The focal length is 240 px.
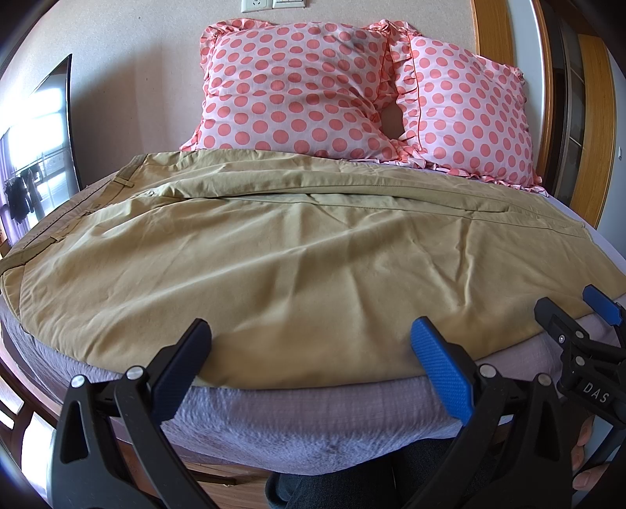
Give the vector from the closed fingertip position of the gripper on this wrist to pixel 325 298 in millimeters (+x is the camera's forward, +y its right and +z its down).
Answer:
(2, 7, -11)

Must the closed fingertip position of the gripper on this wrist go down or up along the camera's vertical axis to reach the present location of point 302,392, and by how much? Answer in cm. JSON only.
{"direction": "down", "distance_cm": 2.1}

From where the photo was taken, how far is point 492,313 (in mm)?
111

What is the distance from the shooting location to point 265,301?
0.421ft

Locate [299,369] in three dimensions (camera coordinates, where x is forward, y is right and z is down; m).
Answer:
(0.094, -0.006, 0.048)

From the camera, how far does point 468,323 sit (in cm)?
10.6

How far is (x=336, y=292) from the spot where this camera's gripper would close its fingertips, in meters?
0.02

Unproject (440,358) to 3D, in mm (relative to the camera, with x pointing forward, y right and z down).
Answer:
(78, 50, 40)

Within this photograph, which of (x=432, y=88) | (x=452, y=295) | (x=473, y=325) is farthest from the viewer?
(x=432, y=88)

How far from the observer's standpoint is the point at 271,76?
38.7cm

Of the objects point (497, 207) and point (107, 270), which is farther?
point (497, 207)

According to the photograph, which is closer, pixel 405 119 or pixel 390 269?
pixel 390 269

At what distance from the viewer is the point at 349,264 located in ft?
0.52

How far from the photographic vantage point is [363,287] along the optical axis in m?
0.14

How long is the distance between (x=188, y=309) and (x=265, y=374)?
5.7cm

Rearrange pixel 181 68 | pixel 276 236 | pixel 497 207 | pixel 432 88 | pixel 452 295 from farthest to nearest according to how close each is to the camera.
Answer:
pixel 181 68 → pixel 432 88 → pixel 497 207 → pixel 276 236 → pixel 452 295

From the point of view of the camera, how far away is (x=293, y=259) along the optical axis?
0.15 meters

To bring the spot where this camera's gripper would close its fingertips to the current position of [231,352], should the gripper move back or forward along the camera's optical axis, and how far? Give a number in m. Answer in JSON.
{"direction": "back", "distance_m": 0.030}

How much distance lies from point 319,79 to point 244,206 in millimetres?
370

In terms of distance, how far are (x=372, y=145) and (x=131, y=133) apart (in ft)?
2.35

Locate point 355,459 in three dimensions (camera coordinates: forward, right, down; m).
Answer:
(0.083, 0.020, 0.098)

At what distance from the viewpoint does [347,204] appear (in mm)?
239

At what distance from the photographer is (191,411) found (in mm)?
76

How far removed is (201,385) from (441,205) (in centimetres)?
28.0

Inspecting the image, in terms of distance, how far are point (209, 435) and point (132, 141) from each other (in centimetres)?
82.7

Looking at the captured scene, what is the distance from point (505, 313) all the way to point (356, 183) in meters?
0.19

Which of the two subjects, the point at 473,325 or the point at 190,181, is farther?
the point at 190,181
